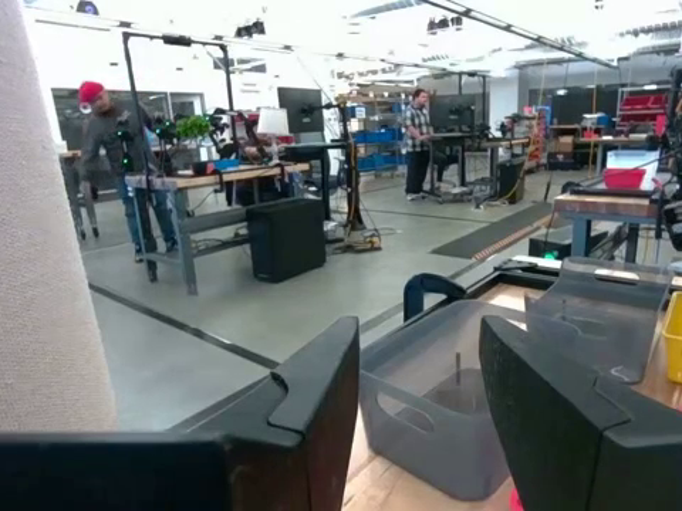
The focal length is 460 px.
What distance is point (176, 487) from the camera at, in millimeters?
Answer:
36 mm
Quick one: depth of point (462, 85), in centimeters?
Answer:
475.3 cm
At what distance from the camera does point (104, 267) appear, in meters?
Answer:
4.127 m
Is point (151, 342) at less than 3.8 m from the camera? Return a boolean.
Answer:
true
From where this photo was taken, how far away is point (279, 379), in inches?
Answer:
2.9 in
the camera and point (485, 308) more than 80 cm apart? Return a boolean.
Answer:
false
